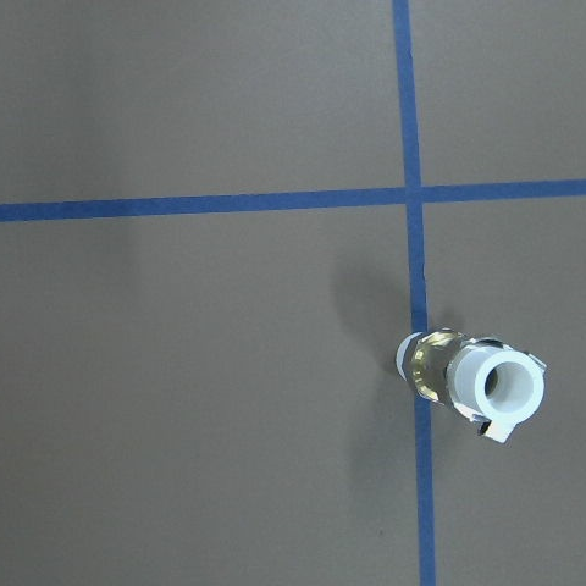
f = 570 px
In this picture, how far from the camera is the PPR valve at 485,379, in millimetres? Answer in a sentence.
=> Measured from the camera, the PPR valve at 485,379 is 256 millimetres away.
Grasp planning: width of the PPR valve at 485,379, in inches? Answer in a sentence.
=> The width of the PPR valve at 485,379 is 1.6 inches.
